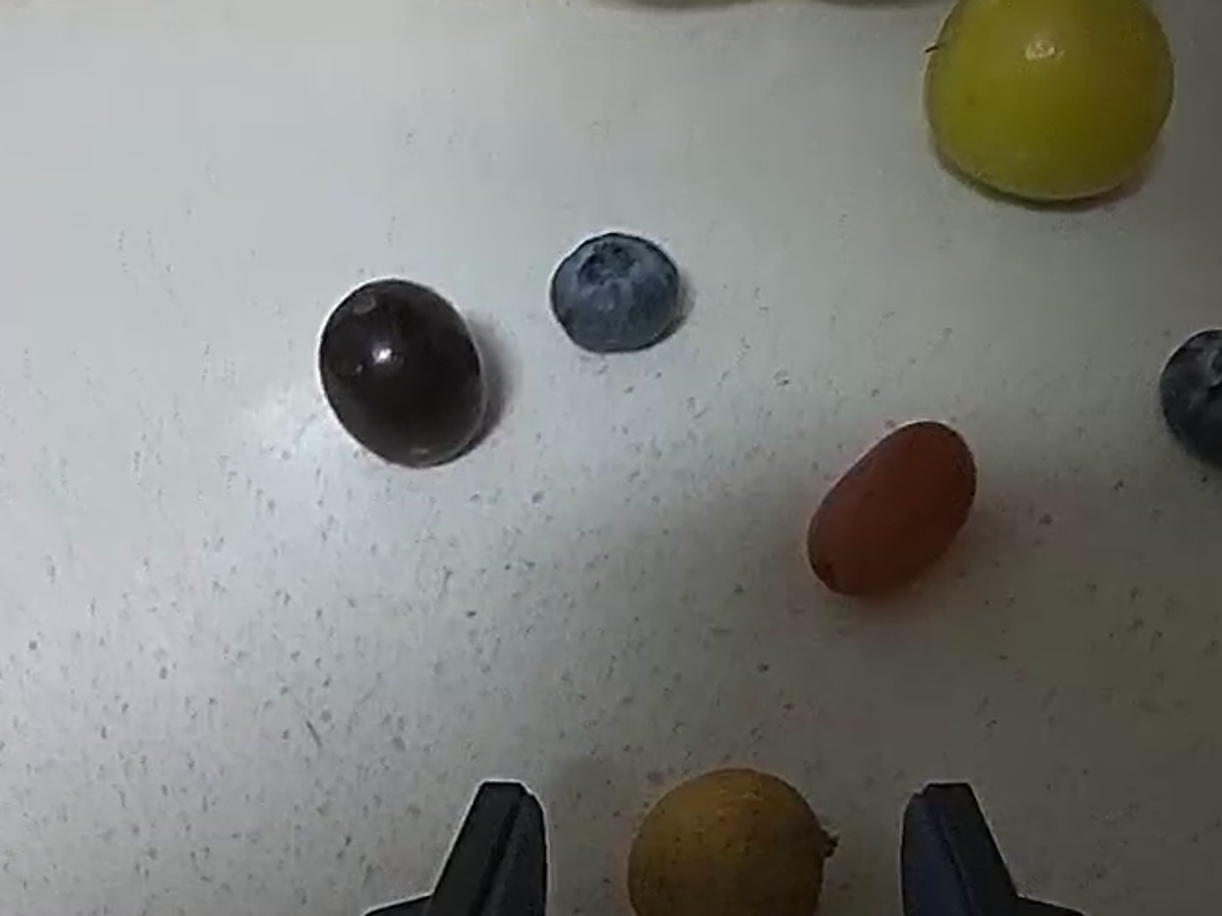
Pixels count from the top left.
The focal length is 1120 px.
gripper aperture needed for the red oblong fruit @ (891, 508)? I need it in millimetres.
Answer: About 18 mm.
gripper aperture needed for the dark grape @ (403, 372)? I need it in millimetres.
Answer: About 31 mm.
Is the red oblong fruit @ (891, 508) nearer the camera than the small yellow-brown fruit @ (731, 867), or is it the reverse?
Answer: Going with the small yellow-brown fruit.
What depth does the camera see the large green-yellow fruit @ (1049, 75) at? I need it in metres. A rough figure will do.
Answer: It's roughly 0.18 m from the lens.
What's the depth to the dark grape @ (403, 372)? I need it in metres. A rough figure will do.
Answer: 0.16 m, roughly.
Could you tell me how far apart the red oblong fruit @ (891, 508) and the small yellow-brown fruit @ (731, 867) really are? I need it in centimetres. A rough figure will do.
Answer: 6 cm or so.
